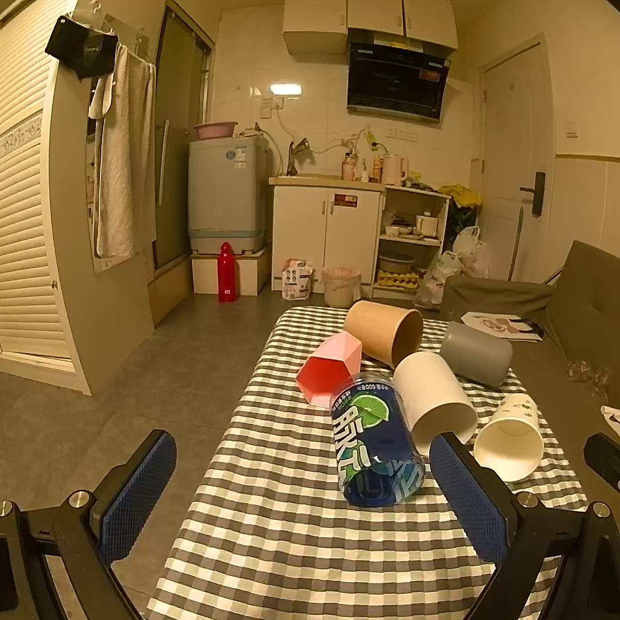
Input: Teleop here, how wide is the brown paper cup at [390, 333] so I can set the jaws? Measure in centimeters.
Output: 7.3
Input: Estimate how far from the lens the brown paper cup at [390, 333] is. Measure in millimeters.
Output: 379
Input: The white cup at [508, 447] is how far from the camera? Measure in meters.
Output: 0.249
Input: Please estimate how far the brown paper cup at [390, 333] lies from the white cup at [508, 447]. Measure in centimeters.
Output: 19.9
